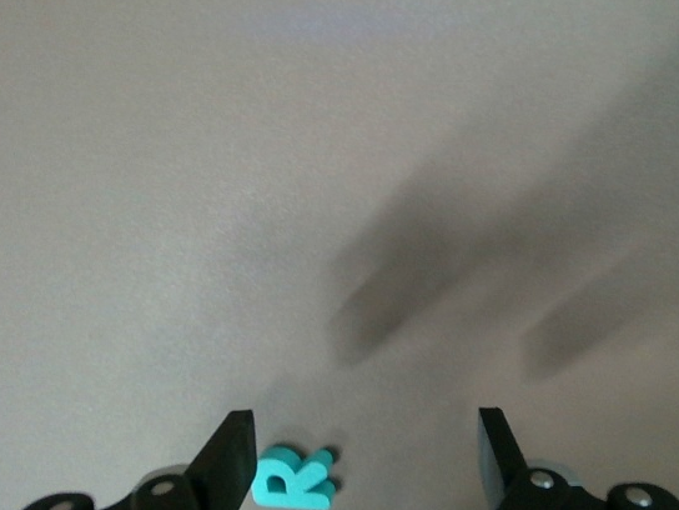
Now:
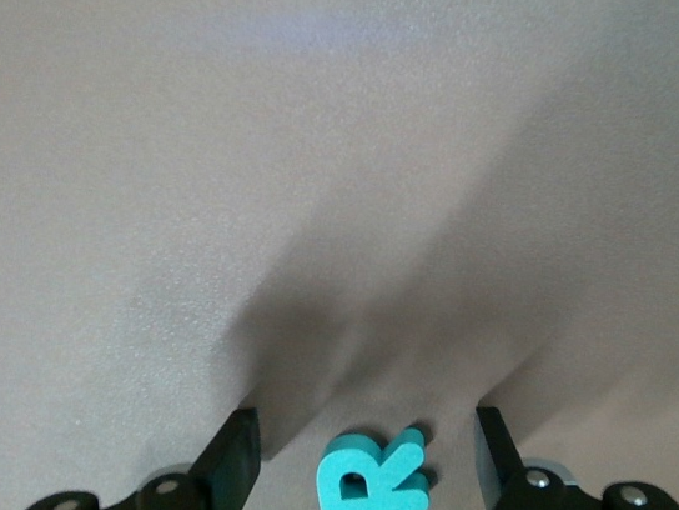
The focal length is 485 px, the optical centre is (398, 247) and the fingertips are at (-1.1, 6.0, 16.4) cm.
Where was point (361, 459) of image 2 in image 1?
[282, 467]
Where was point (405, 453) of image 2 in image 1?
[313, 468]
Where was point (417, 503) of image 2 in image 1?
[321, 502]
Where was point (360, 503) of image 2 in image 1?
[280, 496]
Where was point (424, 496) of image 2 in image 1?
[326, 499]
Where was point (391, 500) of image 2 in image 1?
[302, 498]
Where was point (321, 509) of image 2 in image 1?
[252, 496]
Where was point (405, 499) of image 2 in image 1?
[312, 498]
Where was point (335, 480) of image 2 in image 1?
[263, 478]
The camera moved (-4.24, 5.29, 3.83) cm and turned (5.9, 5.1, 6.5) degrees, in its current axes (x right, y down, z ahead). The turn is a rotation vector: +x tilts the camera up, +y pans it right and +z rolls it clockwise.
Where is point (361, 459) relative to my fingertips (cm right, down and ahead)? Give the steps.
Match in image 1: (282, 467)
Lens distortion: small
With the camera's turn undone = (282, 467) rotated by (-5.9, -5.1, -6.5) degrees = (258, 552)
Disparity in x = 258 − 361 = -103 px
Pixels from centre = 258 − 398 = -140 px
Depth = (focal length × move right − pixels from centre × move ahead) ÷ disparity = (485 × (-4.24) − (-140) × 3.83) ÷ (-103) = (-2056.4 − (-536.2)) ÷ (-103) = -1520.2 ÷ (-103) = 14.8 cm
Right of the camera = (x − centre x) × depth ÷ focal length = (361 − 398) × 14.8 ÷ 485 = -1.1 cm
Down from the camera = (y − centre y) × depth ÷ focal length = (459 − 247) × 14.8 ÷ 485 = 6.5 cm
From the fingertips = (right, down, depth) − fingertips = (-1.1, 6.5, 14.8) − (-1.1, 6.0, 16.4) = (0.0, 0.5, -1.6) cm
If I closed now, would that point be between the fingertips? yes
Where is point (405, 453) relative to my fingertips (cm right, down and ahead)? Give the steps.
Match in image 1: (313, 468)
Lens distortion: small
With the camera's turn undone = (313, 468) rotated by (-5.9, -5.1, -6.5) degrees = (292, 548)
Disparity in x = 292 − 405 = -113 px
Pixels from centre = 292 − 398 = -106 px
Depth = (focal length × move right − pixels from centre × move ahead) ÷ disparity = (485 × (-4.24) − (-106) × 3.83) ÷ (-113) = (-2056.4 − (-405.98)) ÷ (-113) = -1650.42 ÷ (-113) = 14.6 cm
Right of the camera = (x − centre x) × depth ÷ focal length = (405 − 398) × 14.6 ÷ 485 = 0.2 cm
Down from the camera = (y − centre y) × depth ÷ focal length = (453 − 247) × 14.6 ÷ 485 = 6.2 cm
From the fingertips = (right, down, depth) − fingertips = (0.2, 6.2, 14.6) − (-1.1, 6.0, 16.4) = (1.3, 0.2, -1.8) cm
If I closed now, would that point be between the fingertips? yes
